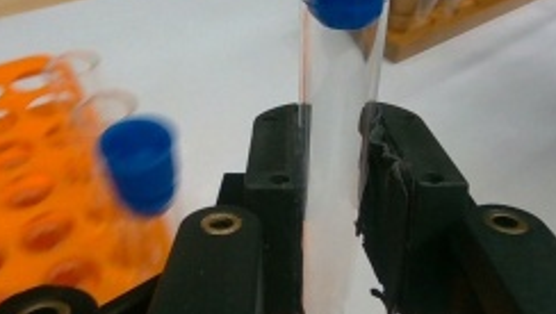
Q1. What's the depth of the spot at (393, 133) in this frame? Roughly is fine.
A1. 3 inches

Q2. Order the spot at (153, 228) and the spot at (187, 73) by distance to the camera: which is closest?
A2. The spot at (153, 228)

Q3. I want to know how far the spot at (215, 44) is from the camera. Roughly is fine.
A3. 14 inches

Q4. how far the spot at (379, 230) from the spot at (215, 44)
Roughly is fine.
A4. 11 inches

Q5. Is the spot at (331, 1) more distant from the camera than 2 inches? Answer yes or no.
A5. Yes

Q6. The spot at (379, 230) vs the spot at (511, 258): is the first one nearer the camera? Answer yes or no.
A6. No

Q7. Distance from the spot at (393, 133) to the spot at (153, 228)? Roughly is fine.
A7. 4 inches

